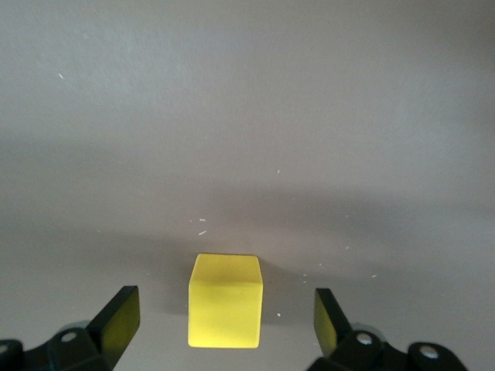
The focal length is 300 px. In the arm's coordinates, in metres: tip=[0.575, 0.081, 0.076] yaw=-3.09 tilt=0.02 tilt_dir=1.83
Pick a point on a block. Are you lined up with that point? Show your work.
Block: pixel (227, 311)
Going straight down, the gripper lands at: (234, 245)
Gap right in the image ≈ -0.004 m
Gap up in the image ≈ -0.029 m
Image right, in the arm's axes = (cos(yaw), sin(yaw)) = (cos(-3.09), sin(-3.09)) = (-0.999, -0.052)
Image up, in the arm's axes = (-sin(yaw), cos(yaw)) = (0.052, -0.999)
Move = gap right × image right + gap up × image up = -0.004 × (-0.999, -0.052) + (-0.029) × (0.052, -0.999) = (0.002, 0.029) m
Goal = tip + move = (0.575, 0.081) + (0.002, 0.029) = (0.577, 0.110) m
Distance to move = √(0.002² + 0.029²) = 0.029 m
Lined up (within 0.02 m)? 0.029 ≥ 0.02, so no
